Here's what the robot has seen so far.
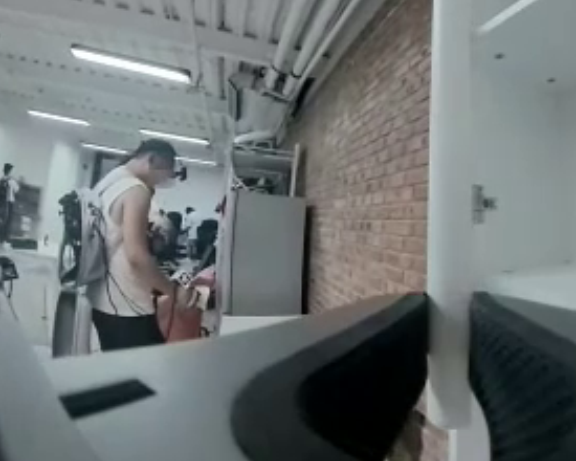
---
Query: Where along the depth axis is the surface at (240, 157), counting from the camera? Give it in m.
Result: About 2.88 metres.
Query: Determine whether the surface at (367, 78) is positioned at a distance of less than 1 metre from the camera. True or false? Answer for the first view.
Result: False.
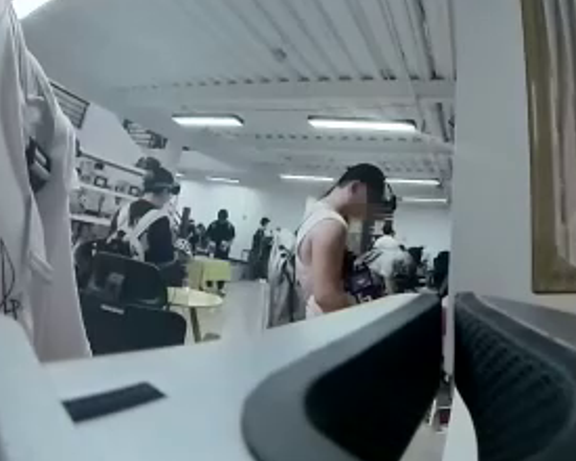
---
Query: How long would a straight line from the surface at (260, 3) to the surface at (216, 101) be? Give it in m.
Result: About 1.81 metres.
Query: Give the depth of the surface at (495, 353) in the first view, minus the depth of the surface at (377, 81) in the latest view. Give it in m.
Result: -2.74 metres.
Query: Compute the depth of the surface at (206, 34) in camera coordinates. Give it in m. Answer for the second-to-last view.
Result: About 2.71 metres.
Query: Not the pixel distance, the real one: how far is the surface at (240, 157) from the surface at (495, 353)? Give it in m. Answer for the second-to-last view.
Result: About 2.91 metres.
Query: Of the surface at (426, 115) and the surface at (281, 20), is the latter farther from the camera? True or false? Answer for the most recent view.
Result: False.
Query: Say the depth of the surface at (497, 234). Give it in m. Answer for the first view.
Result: About 0.35 metres.
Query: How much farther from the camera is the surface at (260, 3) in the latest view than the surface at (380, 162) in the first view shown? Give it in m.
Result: 0.83 metres.
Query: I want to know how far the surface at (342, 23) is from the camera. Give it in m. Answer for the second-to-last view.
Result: About 1.60 metres.
